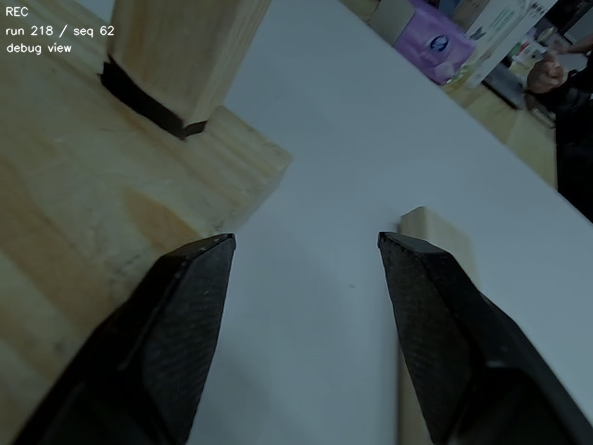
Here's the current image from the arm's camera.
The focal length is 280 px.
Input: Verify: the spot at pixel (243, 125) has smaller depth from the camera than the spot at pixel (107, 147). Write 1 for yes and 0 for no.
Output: 0
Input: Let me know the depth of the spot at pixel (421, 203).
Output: It's 8.1 inches away.
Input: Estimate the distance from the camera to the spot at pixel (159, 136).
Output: That's 4.6 inches.
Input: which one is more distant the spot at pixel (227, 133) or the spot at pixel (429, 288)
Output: I'd go with the spot at pixel (227, 133).
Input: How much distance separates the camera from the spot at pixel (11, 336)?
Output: Estimated at 2.6 inches.
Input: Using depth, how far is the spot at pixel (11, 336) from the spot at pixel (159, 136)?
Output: About 3.2 inches, straight-line.
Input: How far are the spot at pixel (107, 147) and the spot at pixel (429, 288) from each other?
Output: About 4.6 inches.
